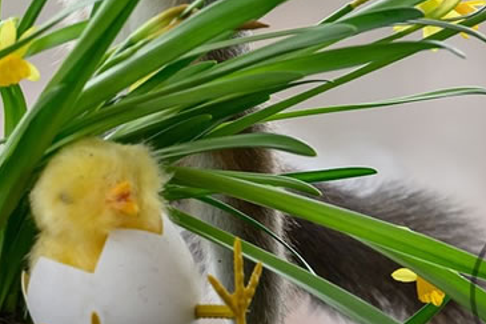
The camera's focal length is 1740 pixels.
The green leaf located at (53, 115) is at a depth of twenty-two inches.
